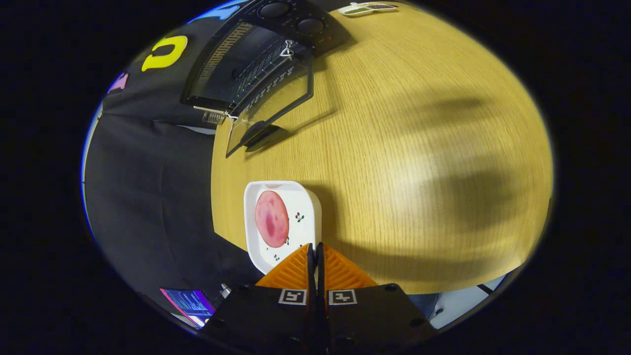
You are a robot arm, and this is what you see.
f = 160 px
<question>Looking at this photo, what's the depth of the surface at (250, 96)?</question>
<answer>Its depth is about 235 millimeters.</answer>
<question>How far into the scene is the surface at (334, 156), counting from the camera?</question>
<answer>Close to 169 millimeters.</answer>
<question>What's nearer the camera in this picture, the surface at (280, 162) or the surface at (229, 77)?</question>
<answer>The surface at (280, 162) is nearer.</answer>
<question>The surface at (410, 213) or the surface at (295, 130): which one is nearer the camera?</question>
<answer>It's the surface at (410, 213).</answer>
<question>Tell me if the surface at (356, 275) is beyond 60 millimeters from the camera. Answer yes or no.</question>
<answer>yes</answer>
<question>Using depth, how far is the surface at (280, 162) from the surface at (250, 96)?</question>
<answer>~162 millimeters</answer>
